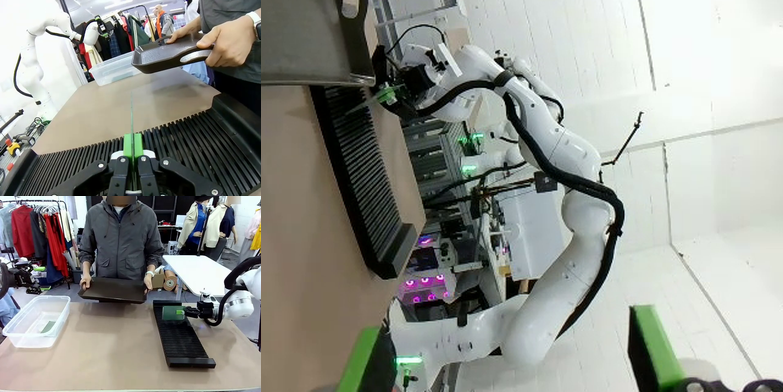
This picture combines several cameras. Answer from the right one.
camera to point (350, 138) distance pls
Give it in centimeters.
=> It's roughly 69.7 cm from the lens.
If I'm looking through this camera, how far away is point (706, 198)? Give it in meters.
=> I'd say 4.596 m.
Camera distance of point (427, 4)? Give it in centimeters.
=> The camera is 359.0 cm from point (427, 4).
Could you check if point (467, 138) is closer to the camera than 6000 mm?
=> yep
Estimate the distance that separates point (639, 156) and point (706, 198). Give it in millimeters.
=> About 946 mm.
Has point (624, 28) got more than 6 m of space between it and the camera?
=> nope
